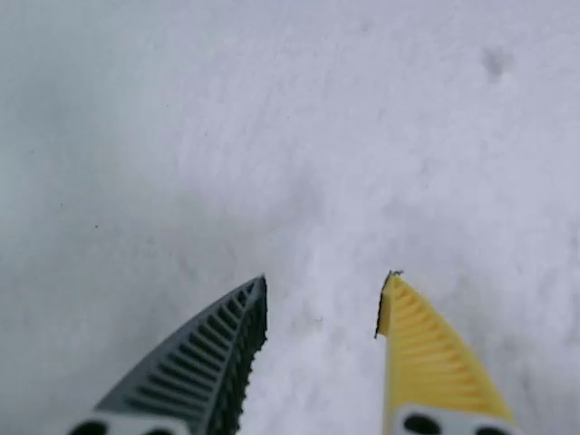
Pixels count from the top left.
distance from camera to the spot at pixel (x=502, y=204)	17.4cm
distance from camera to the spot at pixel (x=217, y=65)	19.1cm
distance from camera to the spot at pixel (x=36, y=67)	19.0cm
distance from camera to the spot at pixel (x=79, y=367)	15.6cm
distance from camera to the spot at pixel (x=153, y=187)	17.3cm
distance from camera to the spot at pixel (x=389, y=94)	18.6cm
